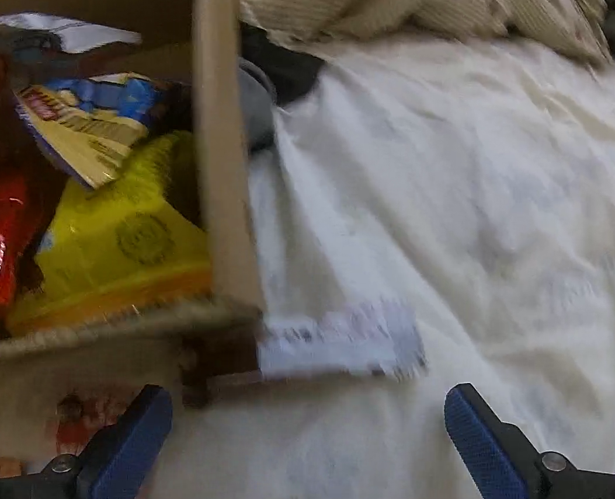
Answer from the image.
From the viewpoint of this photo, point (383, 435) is 10.9 cm away.
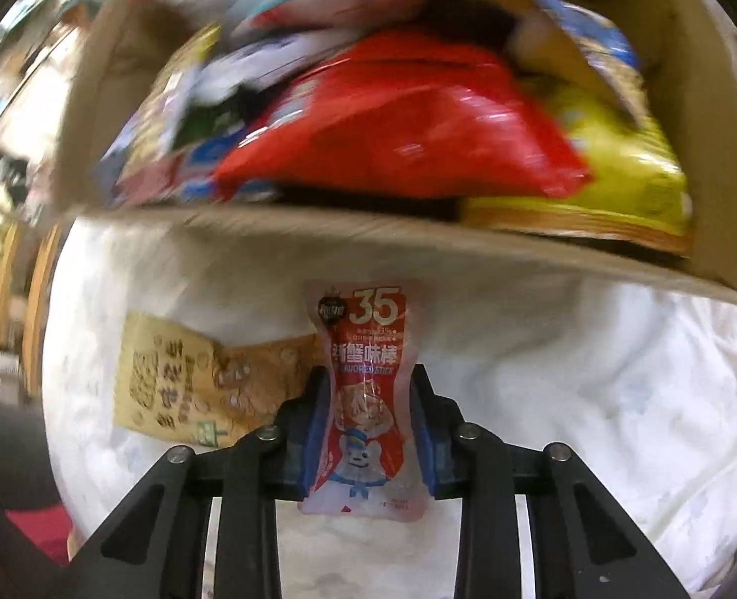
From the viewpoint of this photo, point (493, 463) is 6.2 cm away.
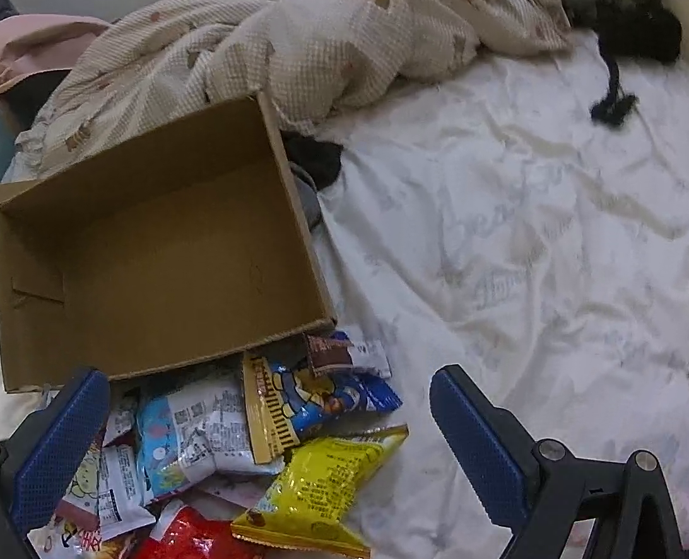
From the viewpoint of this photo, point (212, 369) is 26.8 cm away.
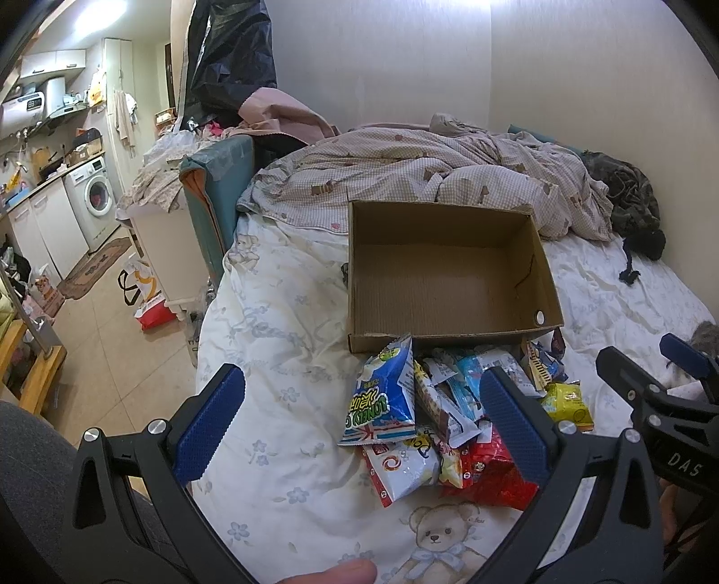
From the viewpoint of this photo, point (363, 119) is 150.0 cm away.
